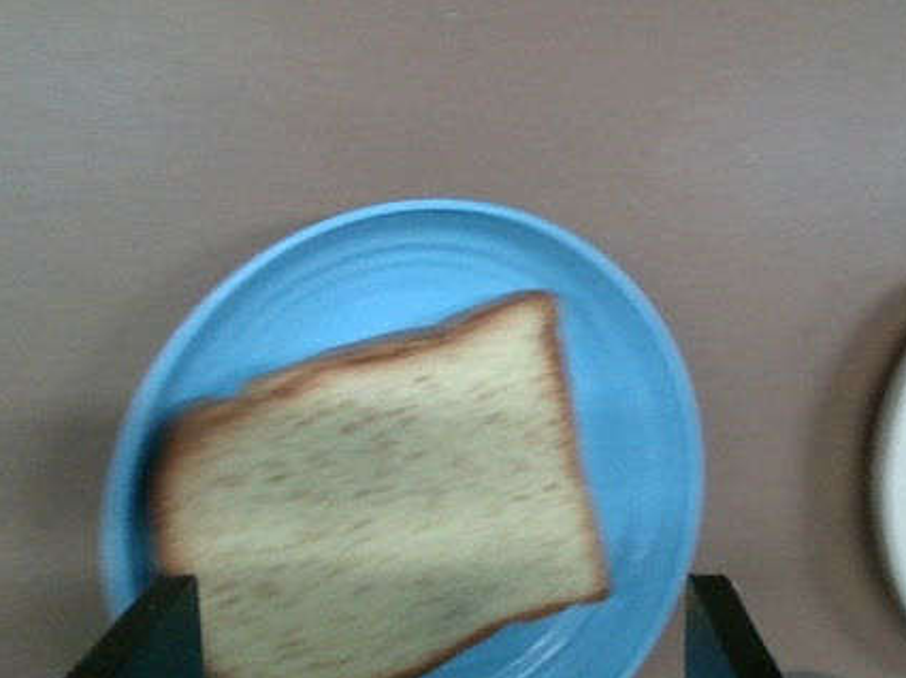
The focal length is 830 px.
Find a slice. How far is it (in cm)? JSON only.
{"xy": [369, 510], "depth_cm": 26.4}
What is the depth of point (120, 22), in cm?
25.5
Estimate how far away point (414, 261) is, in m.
0.285
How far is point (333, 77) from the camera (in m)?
0.280
